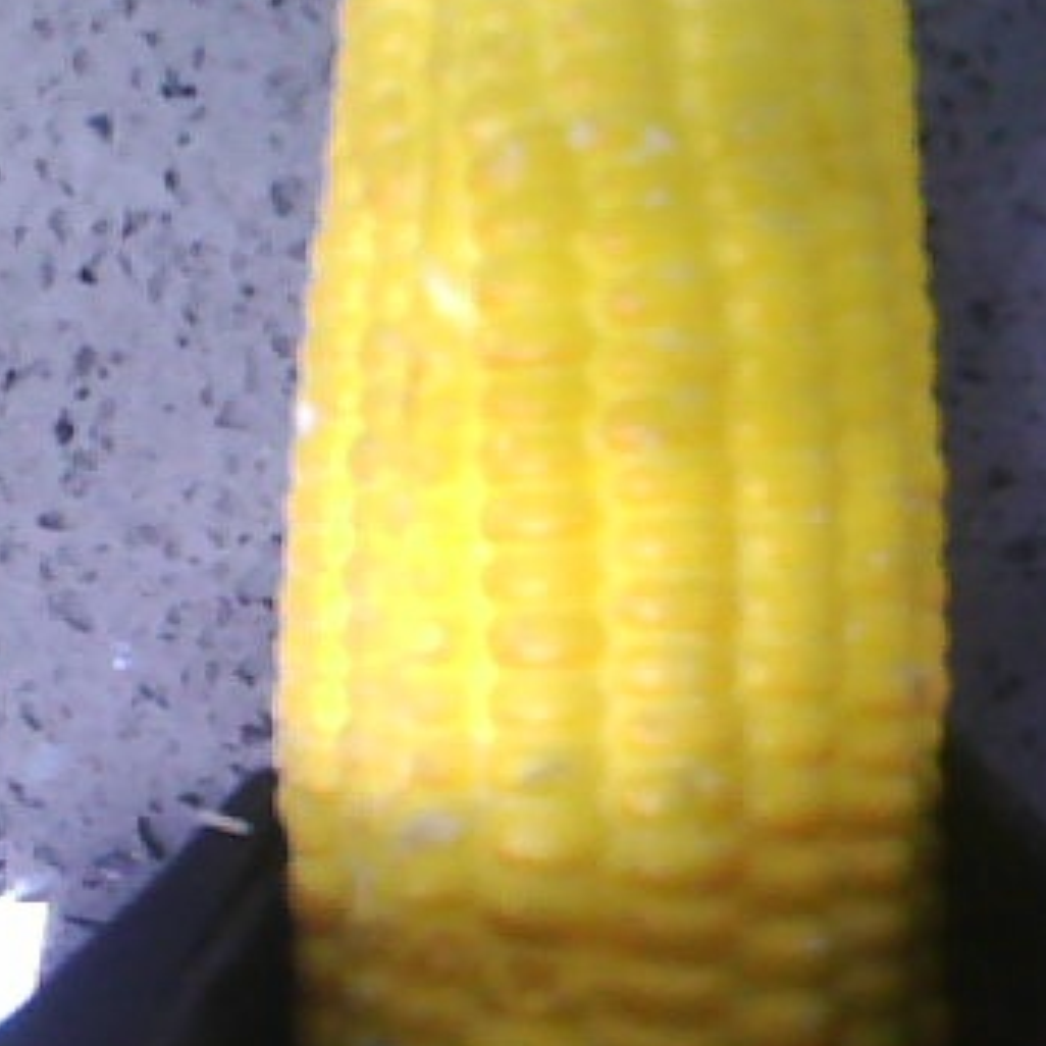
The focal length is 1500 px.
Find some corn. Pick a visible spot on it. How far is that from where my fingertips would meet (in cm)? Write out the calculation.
Where the fingertips would meet: at (625, 876), depth ≈ 11.7 cm
Corn: at (613, 683), depth ≈ 9.0 cm
Ahead = object depth - fingertip depth = 9.0 - 11.7 = -2.7 cm
Right of the fingertips ≈ -0.1 cm
Down from the fingertips ≈ -1.9 cm
Distance = √(ahead² + right² + down²) = √((-2.7)² + (-0.1)² + (-1.9)²) = 3.3 cm
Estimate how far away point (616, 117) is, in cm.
9.6
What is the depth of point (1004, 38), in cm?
14.2
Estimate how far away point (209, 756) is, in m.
0.138
